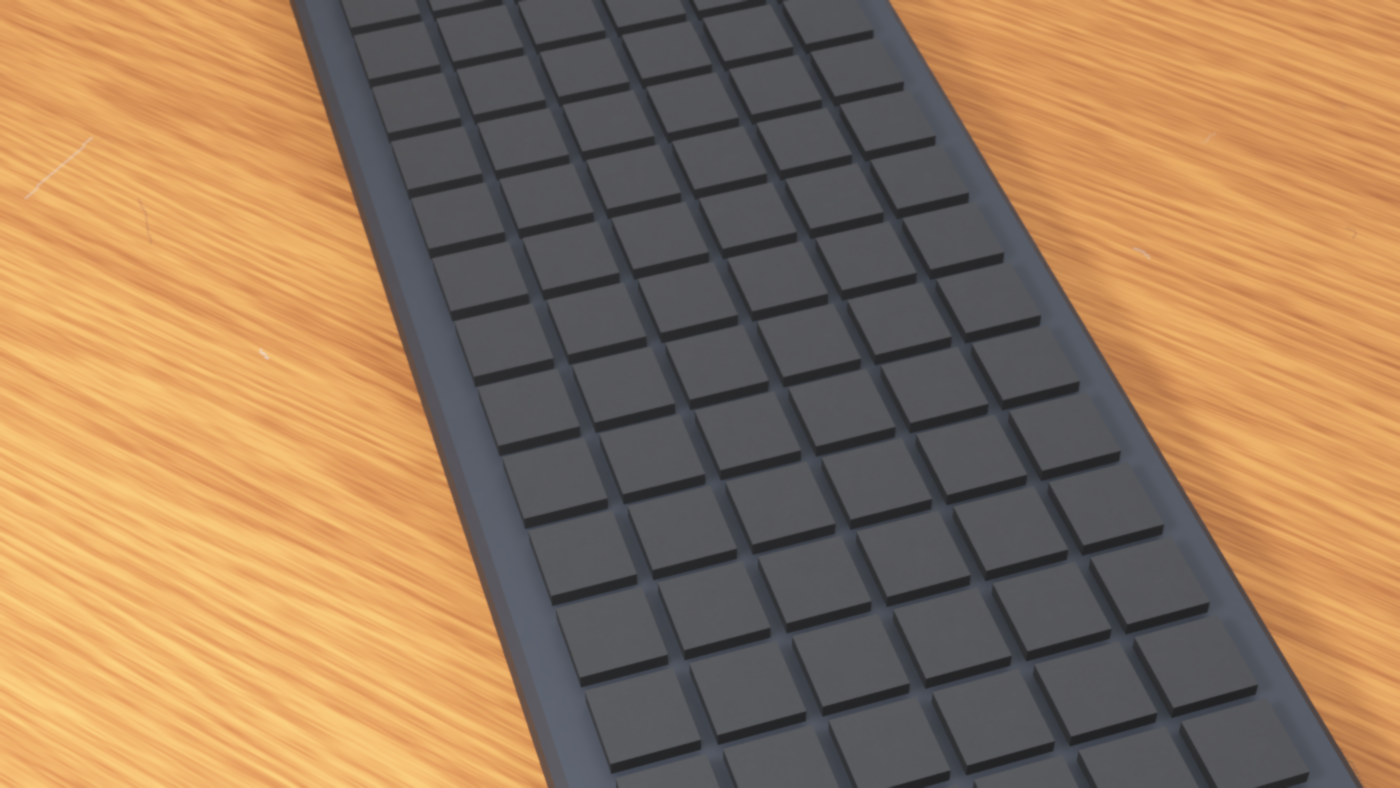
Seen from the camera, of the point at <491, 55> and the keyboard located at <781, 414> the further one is the point at <491, 55>.
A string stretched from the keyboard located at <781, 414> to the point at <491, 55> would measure 126 mm.
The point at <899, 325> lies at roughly 482 mm from the camera.
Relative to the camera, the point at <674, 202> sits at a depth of 511 mm.
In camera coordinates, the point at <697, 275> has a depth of 493 mm.
